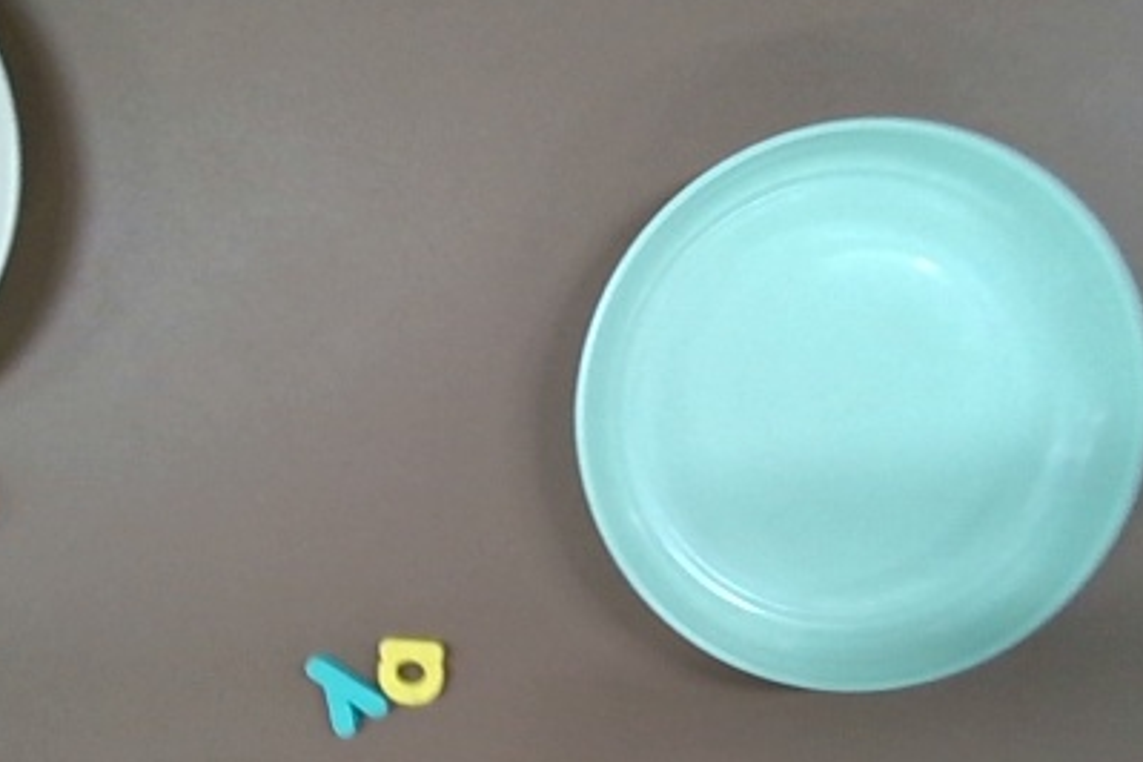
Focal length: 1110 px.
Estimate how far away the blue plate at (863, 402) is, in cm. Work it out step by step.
Physical span ≈ 19.8 cm
Edge pixels: (865, 121), (865, 688)
Span in pixels = 688 - 121 = 567 px
Distance = focal length · physical span / span in pixels = 1110 · 19.8 / 567 = 38.8 cm
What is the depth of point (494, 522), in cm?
42.2
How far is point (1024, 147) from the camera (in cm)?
39.1
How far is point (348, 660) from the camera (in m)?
0.434
